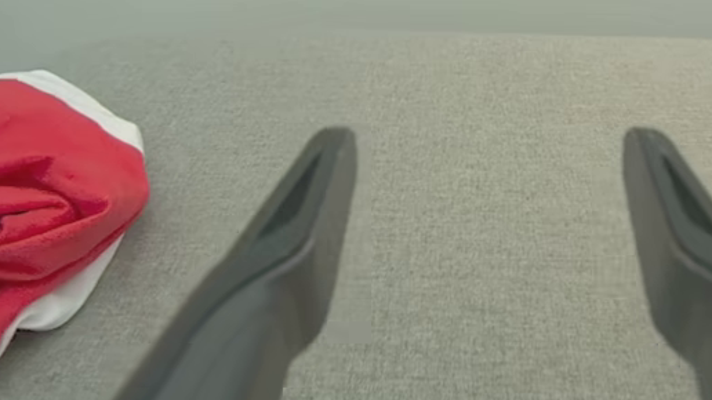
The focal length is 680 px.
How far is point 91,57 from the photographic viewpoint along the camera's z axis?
47.6 cm

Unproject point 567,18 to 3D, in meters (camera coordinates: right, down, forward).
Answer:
(0.239, -0.205, 0.722)

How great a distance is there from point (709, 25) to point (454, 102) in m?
0.498

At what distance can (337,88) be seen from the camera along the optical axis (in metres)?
0.389

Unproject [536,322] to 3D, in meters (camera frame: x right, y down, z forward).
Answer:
(0.066, 0.044, 0.245)

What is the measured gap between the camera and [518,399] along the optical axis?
0.736 ft

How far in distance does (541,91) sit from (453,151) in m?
0.079

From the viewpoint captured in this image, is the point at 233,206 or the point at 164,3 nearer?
the point at 233,206

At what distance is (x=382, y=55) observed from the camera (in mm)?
419

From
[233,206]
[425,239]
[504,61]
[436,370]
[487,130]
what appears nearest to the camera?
[436,370]

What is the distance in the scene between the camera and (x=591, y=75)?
0.384 metres

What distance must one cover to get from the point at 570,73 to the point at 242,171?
0.198m

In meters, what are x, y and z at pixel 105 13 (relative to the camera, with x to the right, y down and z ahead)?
(-0.289, -0.220, 0.810)

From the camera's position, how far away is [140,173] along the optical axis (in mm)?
299

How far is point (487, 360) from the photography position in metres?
0.236

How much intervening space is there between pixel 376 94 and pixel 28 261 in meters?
0.195

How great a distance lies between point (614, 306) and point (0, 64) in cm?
84.9

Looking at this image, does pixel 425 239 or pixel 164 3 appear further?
pixel 164 3

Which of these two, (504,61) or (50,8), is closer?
(504,61)

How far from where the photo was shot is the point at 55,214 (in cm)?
25.3

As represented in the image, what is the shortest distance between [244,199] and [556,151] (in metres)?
0.148

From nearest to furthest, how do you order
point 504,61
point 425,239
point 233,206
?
point 425,239
point 233,206
point 504,61

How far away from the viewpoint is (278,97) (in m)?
0.387
